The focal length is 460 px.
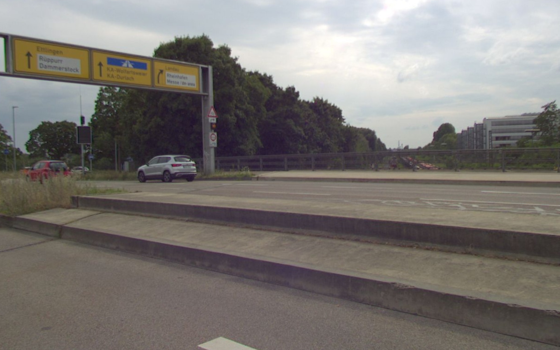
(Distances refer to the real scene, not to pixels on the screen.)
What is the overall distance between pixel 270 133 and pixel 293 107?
5035 mm

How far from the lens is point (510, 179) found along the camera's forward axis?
17806 mm

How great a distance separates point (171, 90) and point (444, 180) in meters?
16.2

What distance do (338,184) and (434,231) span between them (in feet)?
52.2

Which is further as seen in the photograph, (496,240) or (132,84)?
(132,84)

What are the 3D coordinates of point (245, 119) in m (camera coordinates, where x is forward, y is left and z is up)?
(43.86, 3.29, 5.17)

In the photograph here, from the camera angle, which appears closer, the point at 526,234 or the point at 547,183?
the point at 526,234

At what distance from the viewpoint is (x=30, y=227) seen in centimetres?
1096

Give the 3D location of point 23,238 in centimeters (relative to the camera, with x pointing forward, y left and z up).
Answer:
(1075, 593, -143)

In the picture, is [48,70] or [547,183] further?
[48,70]

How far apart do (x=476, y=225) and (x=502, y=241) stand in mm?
752

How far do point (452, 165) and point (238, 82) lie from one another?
23169mm

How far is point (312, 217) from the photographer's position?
7.41 meters

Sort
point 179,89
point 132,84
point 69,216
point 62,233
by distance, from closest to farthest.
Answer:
point 62,233 < point 69,216 < point 132,84 < point 179,89

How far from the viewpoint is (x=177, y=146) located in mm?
41909

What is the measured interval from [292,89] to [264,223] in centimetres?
4956

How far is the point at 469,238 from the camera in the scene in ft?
18.1

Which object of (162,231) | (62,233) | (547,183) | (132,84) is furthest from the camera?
(132,84)

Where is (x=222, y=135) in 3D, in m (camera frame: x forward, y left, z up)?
(41.93, 5.24, 3.56)

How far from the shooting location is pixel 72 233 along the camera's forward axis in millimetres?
9518

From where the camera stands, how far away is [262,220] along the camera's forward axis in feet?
25.6

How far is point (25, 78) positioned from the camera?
2104 cm

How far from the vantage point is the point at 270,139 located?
5358 centimetres
